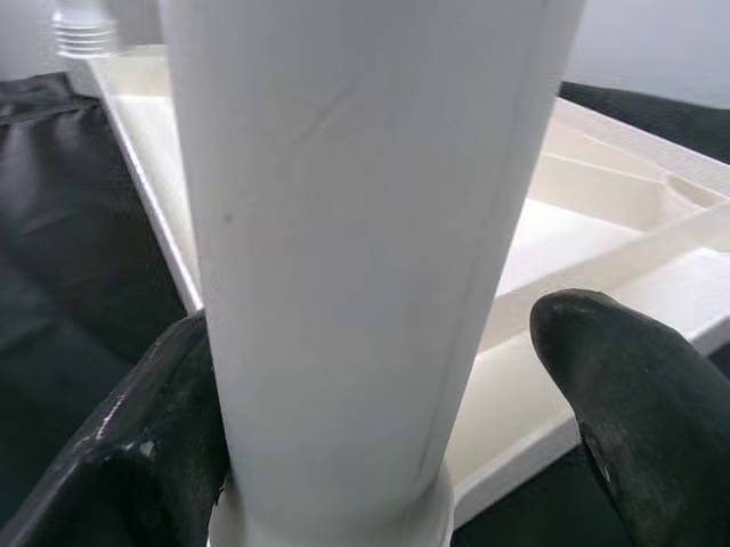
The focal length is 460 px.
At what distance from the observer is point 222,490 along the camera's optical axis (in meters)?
0.077

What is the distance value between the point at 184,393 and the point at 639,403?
65 millimetres

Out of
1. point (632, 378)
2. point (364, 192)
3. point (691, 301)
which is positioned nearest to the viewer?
point (364, 192)

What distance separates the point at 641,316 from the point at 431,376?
0.042 metres

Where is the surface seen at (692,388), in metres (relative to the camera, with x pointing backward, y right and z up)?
(-0.062, 0.044, -0.016)

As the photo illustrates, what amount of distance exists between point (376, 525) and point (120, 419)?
42mm

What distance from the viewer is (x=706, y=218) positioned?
0.218 m

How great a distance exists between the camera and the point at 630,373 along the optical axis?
6.9 cm

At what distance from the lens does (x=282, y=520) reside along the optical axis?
7.1cm

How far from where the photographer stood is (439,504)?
81 millimetres

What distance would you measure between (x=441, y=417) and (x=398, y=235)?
0.032 metres

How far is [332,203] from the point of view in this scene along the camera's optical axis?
48 mm

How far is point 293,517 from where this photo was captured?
70mm

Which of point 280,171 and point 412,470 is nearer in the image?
point 280,171

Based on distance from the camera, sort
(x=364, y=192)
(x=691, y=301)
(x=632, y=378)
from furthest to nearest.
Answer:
(x=691, y=301) → (x=632, y=378) → (x=364, y=192)

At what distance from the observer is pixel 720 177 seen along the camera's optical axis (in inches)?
9.17

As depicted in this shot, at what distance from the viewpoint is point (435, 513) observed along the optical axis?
80 mm

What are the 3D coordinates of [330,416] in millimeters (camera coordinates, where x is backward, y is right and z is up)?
(-59, -4, -19)

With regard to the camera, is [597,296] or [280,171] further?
[597,296]

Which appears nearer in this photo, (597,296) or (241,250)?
(241,250)

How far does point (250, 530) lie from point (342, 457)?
0.085 ft

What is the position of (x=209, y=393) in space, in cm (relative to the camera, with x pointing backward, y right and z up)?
(-6.6, -2.2, -1.8)

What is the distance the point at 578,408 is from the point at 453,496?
1.11 inches
